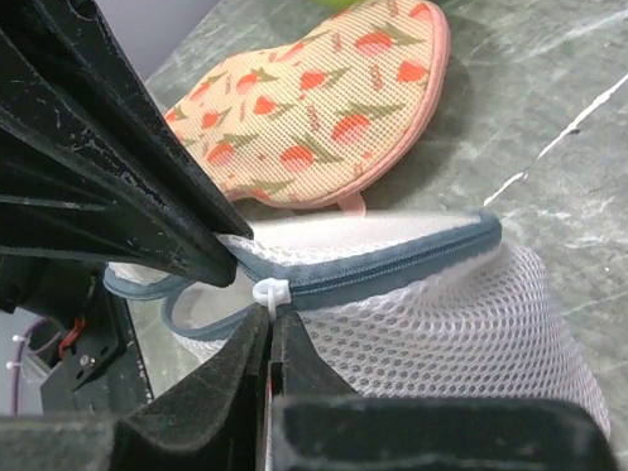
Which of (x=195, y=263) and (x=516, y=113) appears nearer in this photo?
(x=195, y=263)

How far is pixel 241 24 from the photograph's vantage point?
0.639m

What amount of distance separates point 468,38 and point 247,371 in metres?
0.397

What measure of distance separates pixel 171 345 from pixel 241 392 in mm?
392

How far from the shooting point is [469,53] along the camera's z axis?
16.49 inches

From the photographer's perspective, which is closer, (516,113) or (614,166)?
(614,166)

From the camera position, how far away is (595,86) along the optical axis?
34.7 cm

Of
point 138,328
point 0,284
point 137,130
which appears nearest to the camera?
point 137,130

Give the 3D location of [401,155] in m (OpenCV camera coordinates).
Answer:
(0.058, -0.053, 0.374)

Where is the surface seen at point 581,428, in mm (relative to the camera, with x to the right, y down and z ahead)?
(16, 12, 33)

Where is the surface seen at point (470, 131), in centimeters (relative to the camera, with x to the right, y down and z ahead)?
(10.8, -7.2, 38.5)

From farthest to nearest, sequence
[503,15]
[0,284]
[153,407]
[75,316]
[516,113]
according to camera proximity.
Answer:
[75,316] > [0,284] > [503,15] > [516,113] > [153,407]

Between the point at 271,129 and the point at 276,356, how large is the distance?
0.343 metres

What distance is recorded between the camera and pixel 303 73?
0.428 m

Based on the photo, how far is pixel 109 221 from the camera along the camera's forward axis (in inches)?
5.98

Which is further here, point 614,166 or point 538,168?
point 538,168

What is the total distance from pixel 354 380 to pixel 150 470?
0.115 meters

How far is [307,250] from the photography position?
15.1 centimetres

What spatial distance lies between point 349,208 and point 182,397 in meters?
0.318

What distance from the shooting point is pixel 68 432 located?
32 millimetres

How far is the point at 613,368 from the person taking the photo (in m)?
0.269

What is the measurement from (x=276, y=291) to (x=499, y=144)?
271 mm

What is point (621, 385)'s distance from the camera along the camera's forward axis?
10.38 inches
